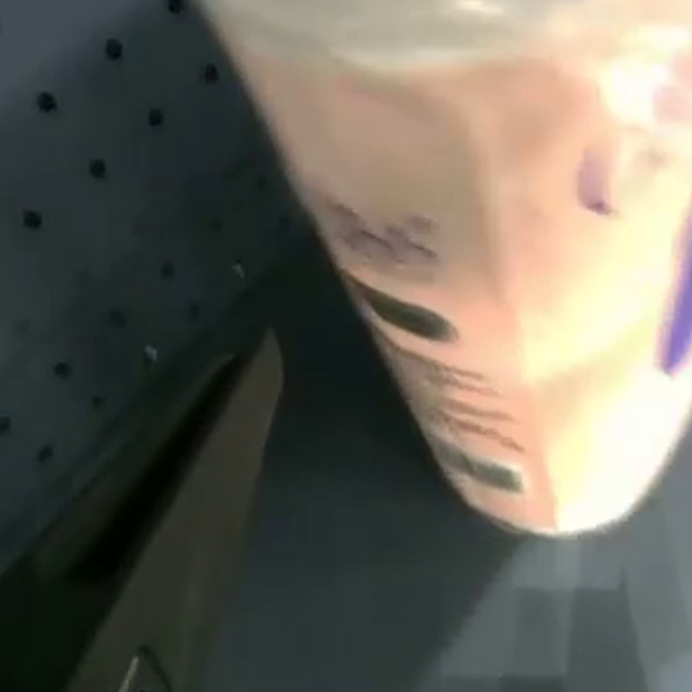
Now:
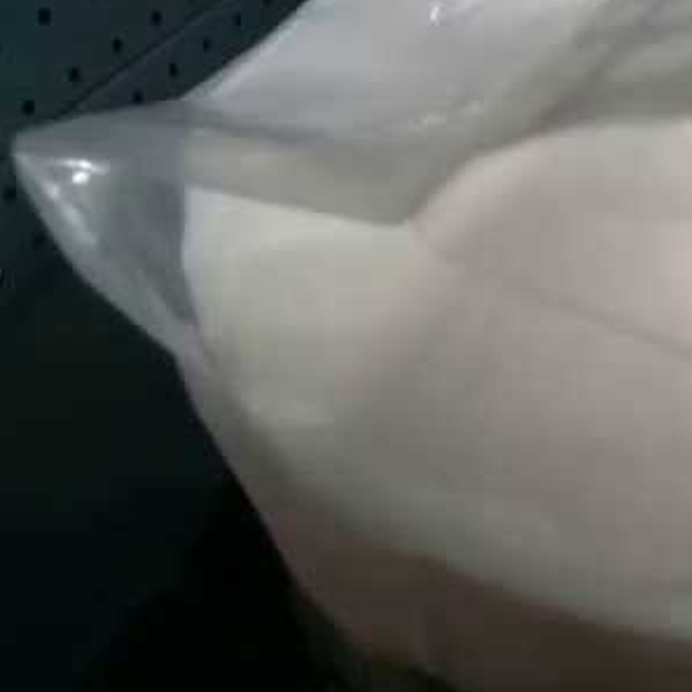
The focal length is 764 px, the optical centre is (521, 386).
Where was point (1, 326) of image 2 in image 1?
[283, 270]
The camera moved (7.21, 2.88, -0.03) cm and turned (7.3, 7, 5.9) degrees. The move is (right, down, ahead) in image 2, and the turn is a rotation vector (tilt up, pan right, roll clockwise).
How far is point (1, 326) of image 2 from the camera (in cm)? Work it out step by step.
Same point in image 1: (283, 270)
Lens distortion: small
With the camera's turn undone = (283, 270) rotated by (-7.3, -7, -5.9) degrees = (173, 396)
Disparity in x = 173 - 1 = 172 px
Pixels from centre = 173 - 521 = -348 px
Depth = (focal length × move right - pixels from centre × move ahead) / disparity = (764 × 7.21 - (-348) × (-0.03)) / 172 = (5508.44 - 10.44) / 172 = 5498 / 172 = 32.0 cm
